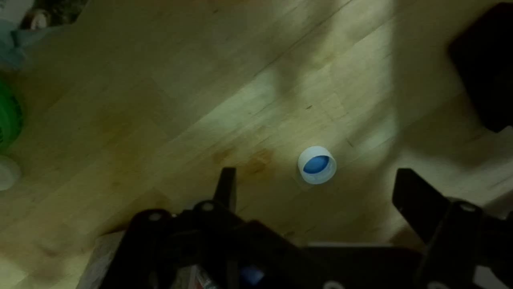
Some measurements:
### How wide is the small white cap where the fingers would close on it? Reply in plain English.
The small white cap is approximately 32 millimeters in width.

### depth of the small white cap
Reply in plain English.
The range from the camera to the small white cap is 247 millimeters.

